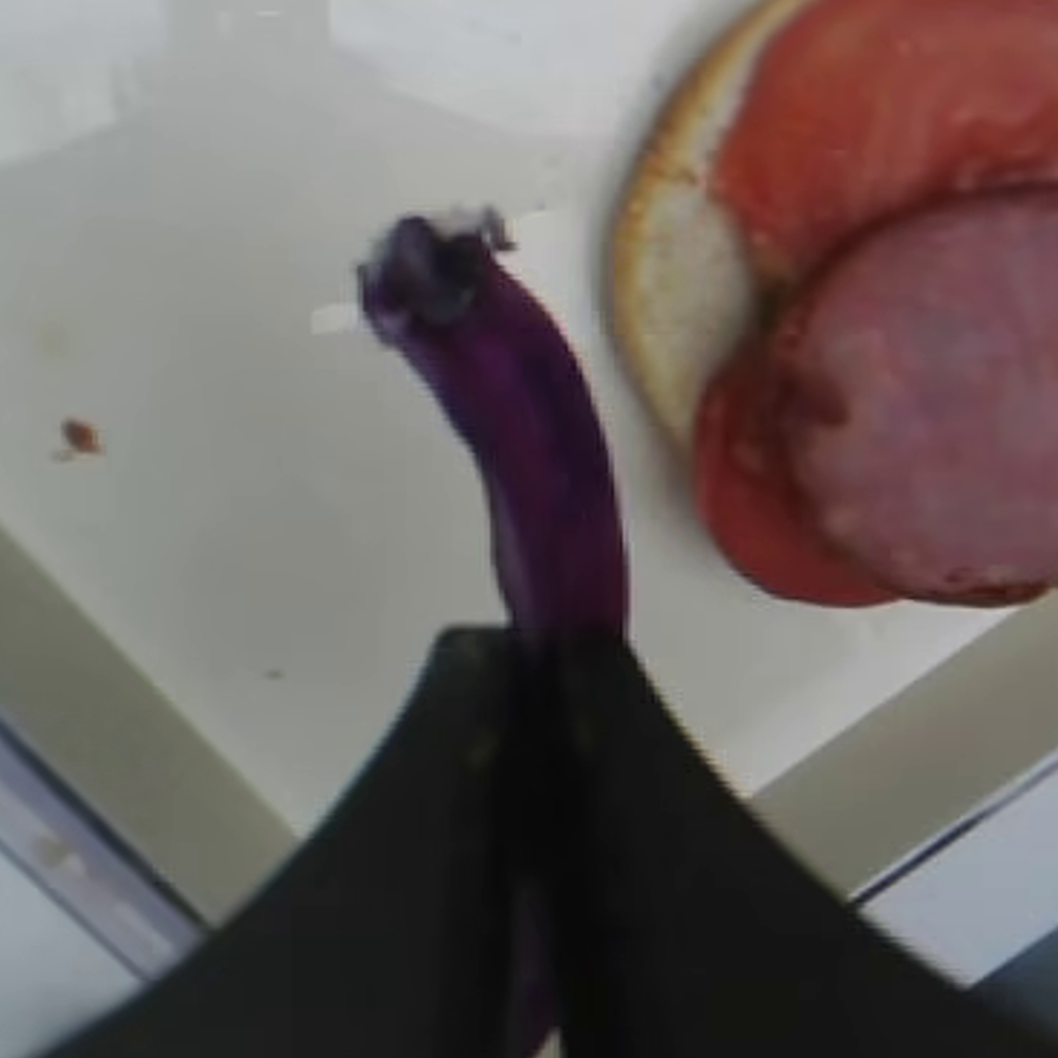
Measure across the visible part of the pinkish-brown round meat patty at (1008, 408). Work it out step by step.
True span ≈ 5.5 cm
Edges: (957, 200), (1053, 585)
Span in pixels = sqrt((1053 - 957)^2 + (585 - 200)^2) = 397 px
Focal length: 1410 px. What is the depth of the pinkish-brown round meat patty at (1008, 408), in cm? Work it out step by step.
Distance = focal length * true span / span in pixels = 1410 * 5.5 / 397 = 19.5 cm
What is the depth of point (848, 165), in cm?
19.1
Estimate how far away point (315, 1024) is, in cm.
6.3
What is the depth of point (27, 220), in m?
0.194
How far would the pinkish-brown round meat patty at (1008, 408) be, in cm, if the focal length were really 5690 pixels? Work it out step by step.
Distance = focal length * true span / span in pixels = 5690 * 5.5 / 397 = 78.8 cm
